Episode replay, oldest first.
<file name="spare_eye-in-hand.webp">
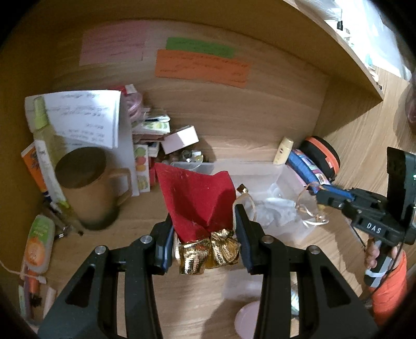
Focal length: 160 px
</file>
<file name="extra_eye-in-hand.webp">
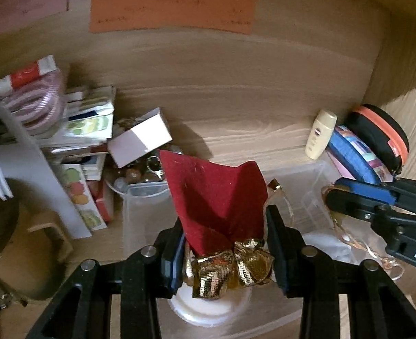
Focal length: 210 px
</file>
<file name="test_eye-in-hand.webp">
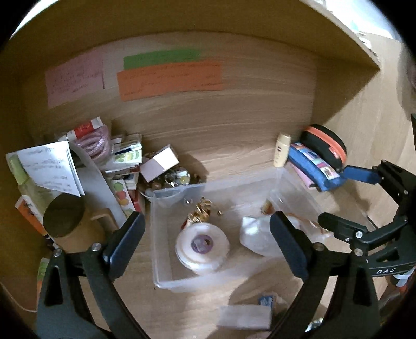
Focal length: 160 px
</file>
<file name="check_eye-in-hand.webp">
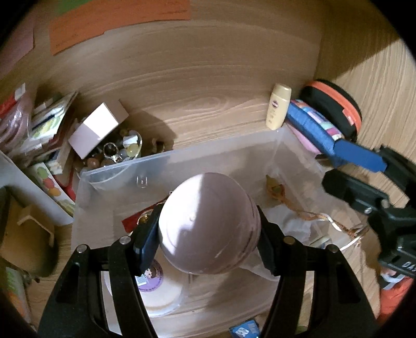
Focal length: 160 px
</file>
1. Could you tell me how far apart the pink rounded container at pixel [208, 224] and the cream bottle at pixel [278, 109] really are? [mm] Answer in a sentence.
Taking depth into account, the pink rounded container at pixel [208, 224] and the cream bottle at pixel [278, 109] are 285 millimetres apart.
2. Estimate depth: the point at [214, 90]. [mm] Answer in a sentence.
Looking through the camera, the point at [214, 90] is about 252 millimetres away.
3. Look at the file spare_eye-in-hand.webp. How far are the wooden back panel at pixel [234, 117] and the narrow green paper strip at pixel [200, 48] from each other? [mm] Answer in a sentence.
Going straight from the wooden back panel at pixel [234, 117] to the narrow green paper strip at pixel [200, 48] covers 192 millimetres.
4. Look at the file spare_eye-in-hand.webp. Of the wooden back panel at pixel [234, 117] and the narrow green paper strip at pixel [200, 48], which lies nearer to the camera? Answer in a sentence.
Between the wooden back panel at pixel [234, 117] and the narrow green paper strip at pixel [200, 48], the lens is nearest to the narrow green paper strip.
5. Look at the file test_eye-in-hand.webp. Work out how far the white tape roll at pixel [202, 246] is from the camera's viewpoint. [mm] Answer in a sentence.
The range from the camera to the white tape roll at pixel [202, 246] is 185 millimetres.
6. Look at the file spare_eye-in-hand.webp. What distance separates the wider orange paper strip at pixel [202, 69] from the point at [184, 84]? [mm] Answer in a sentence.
From the wider orange paper strip at pixel [202, 69] to the point at [184, 84] it is 54 millimetres.
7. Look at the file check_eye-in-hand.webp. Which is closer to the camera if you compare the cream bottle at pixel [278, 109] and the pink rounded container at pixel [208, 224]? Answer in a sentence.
Depth-wise, of the cream bottle at pixel [278, 109] and the pink rounded container at pixel [208, 224], the nearer is the pink rounded container.
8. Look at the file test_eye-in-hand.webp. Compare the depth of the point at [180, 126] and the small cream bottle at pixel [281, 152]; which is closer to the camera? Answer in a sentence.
Weighing the point at [180, 126] against the small cream bottle at pixel [281, 152] for camera distance, the nearer is the point at [180, 126].
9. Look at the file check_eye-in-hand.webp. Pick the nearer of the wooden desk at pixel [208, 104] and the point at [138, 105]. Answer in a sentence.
Between the wooden desk at pixel [208, 104] and the point at [138, 105], the one more in the foreground is the point at [138, 105].
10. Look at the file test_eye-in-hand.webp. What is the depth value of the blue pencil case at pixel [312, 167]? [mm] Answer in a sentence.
The image puts the blue pencil case at pixel [312, 167] at a depth of 333 millimetres.
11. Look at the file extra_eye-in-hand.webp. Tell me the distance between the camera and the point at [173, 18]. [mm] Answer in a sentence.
The camera sees the point at [173, 18] at a depth of 202 millimetres.
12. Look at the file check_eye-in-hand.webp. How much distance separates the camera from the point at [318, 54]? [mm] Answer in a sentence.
The camera sees the point at [318, 54] at a depth of 244 millimetres.
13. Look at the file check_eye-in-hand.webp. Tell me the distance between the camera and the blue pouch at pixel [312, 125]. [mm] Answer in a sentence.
Looking through the camera, the blue pouch at pixel [312, 125] is about 244 millimetres away.
